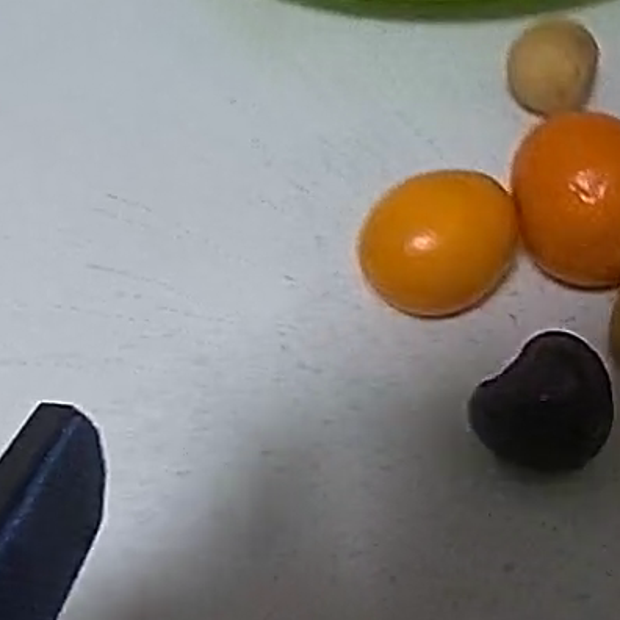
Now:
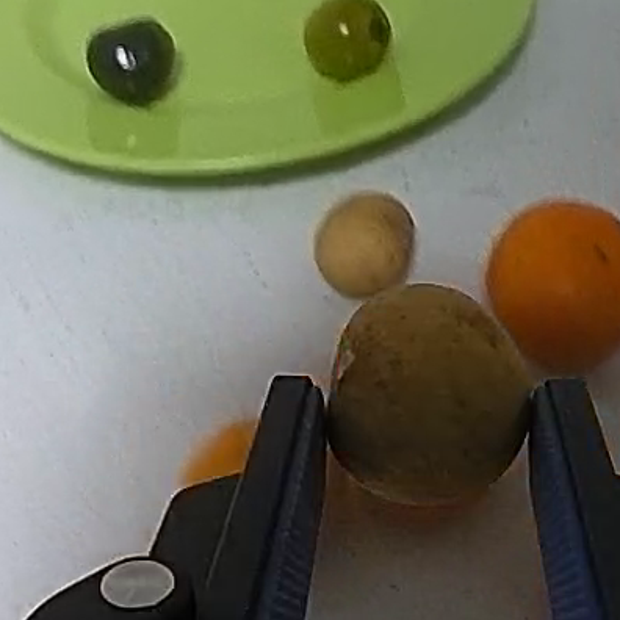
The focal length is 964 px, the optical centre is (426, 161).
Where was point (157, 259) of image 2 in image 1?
[359, 71]
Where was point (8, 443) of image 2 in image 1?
[201, 204]
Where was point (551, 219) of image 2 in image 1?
out of view
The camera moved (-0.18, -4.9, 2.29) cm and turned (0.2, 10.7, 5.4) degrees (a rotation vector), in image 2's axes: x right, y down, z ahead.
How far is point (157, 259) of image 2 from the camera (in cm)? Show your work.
In image 1: (359, 71)
Lens distortion: too large to triangulate
Depth by eye ~ 26.0 cm
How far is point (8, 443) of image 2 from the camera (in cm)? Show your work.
In image 1: (201, 204)
Lens distortion: too large to triangulate
Depth by eye ~ 21.3 cm
